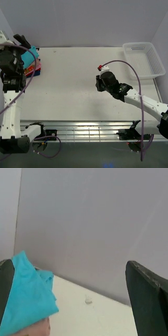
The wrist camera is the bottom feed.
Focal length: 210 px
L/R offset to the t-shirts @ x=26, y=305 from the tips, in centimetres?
left 10.3 centimeters

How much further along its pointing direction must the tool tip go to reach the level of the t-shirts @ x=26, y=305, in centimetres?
9.3 centimeters

